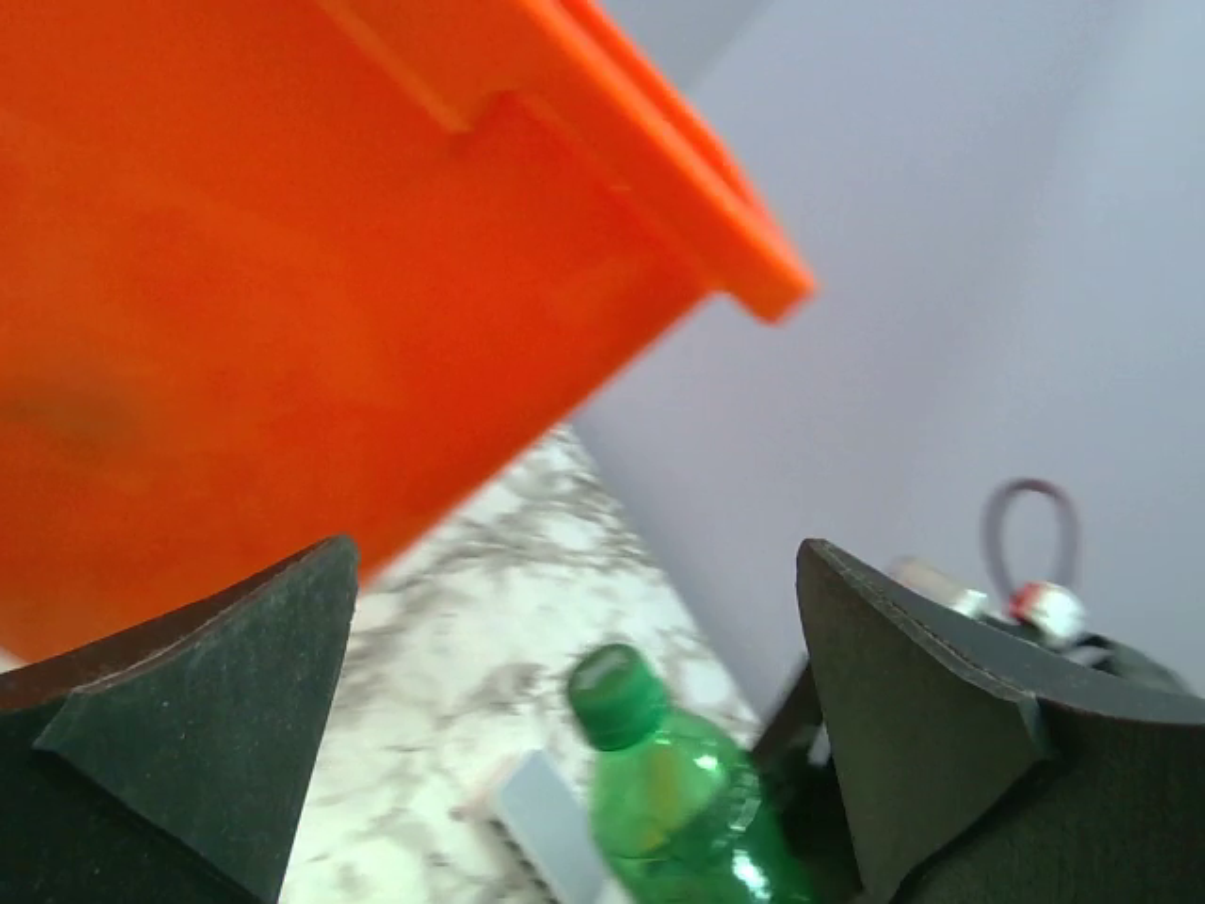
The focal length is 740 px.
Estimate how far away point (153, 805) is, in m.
0.082
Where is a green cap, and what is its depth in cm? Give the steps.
Position in the image: (616, 695)
Opposite edges: (594, 650), (639, 741)
Size in the image = √((639 - 594)² + (741 - 650)²) = 102 px
True size ≈ 3.2 cm
Distance = focal length × true size / size in the image = 740 × 3.2 / 102 = 23.2 cm
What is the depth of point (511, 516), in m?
0.736
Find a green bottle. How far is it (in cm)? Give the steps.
Position in the image: (684, 827)
Opposite edges: (591, 829), (744, 757)
Size in the image = √((744 - 591)² + (829 - 757)²) = 169 px
True size ≈ 5.7 cm
Distance = focal length × true size / size in the image = 740 × 5.7 / 169 = 25.0 cm
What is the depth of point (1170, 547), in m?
0.684
